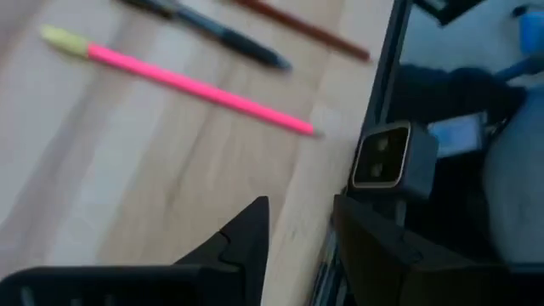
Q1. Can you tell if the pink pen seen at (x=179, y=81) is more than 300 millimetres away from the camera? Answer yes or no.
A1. no

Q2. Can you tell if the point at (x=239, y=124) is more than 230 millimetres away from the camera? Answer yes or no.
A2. no

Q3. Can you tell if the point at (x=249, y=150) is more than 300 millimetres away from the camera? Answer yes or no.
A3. no

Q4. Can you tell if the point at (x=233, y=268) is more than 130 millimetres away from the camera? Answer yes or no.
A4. no

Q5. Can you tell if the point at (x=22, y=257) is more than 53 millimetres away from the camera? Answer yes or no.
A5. yes

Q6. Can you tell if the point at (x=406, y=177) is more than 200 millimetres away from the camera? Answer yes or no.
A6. no

